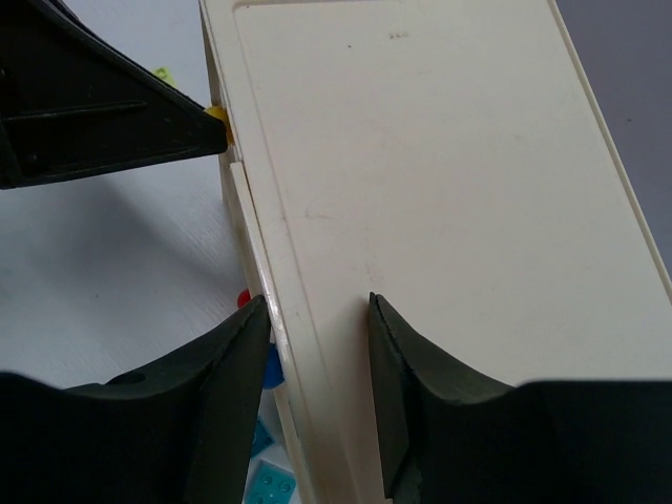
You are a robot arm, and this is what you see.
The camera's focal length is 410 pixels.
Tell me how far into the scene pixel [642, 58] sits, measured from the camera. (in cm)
about 26.6 centimetres

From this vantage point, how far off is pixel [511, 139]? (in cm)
about 17.8 centimetres

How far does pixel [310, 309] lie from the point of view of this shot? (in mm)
about 141 millimetres

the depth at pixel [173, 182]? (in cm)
about 38.1 centimetres

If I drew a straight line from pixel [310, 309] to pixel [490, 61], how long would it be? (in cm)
about 14.1 centimetres

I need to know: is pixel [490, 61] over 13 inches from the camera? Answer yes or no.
no

